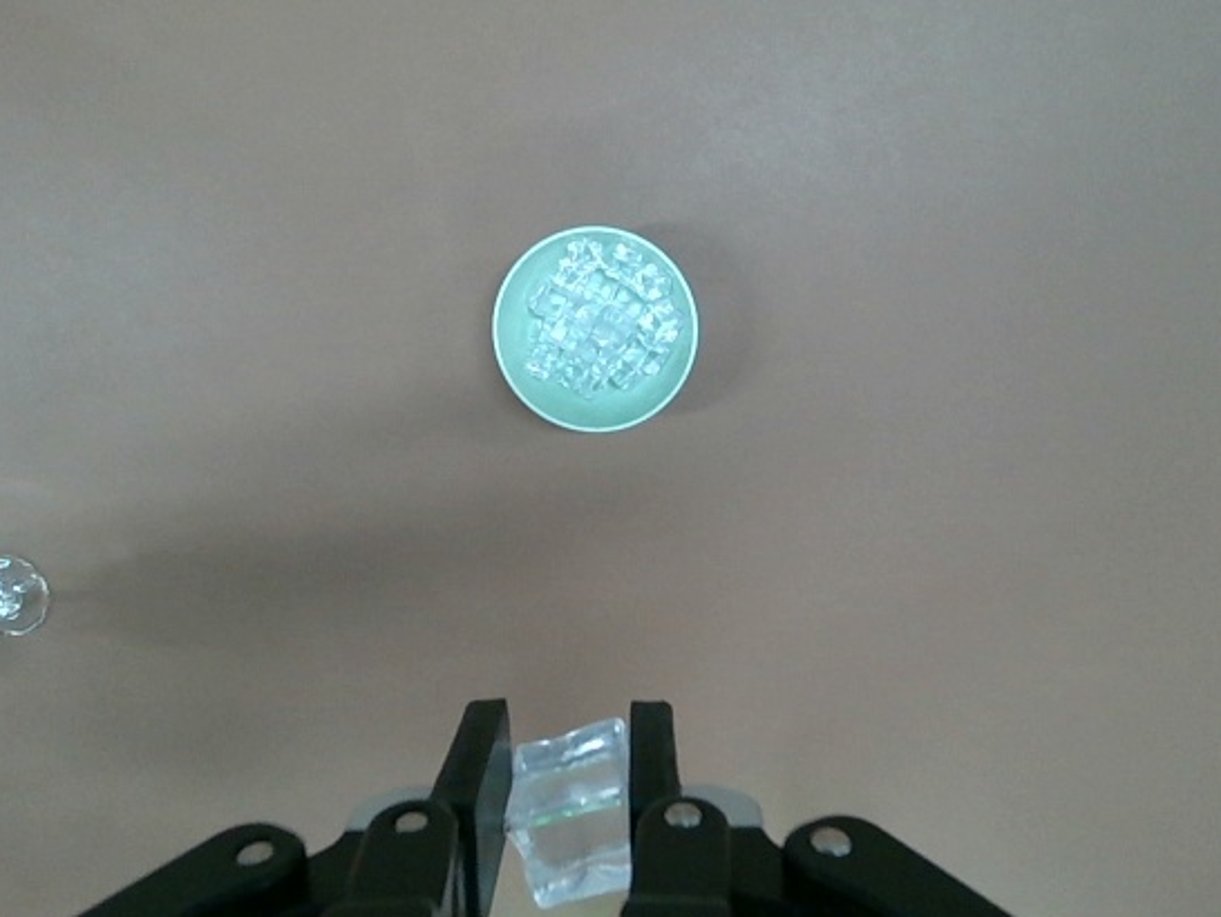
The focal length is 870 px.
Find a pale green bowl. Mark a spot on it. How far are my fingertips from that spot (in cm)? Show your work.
Where the fingertips would meet: pixel (567, 748), depth ≈ 16.4 cm
Pale green bowl: pixel (611, 412), depth ≈ 58.7 cm
Ahead = object depth − fingertip depth = 58.7 − 16.4 = 42.3 cm
Right of the fingertips ≈ 0.2 cm
Down from the fingertips ≈ -7.4 cm
Straight-line distance = √(ahead² + right² + down²) = √(42.3² + 0.2² + (-7.4)²) = 42.9 cm
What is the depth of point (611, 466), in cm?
63.7
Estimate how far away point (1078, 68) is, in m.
0.557
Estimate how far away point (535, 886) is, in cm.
16.7
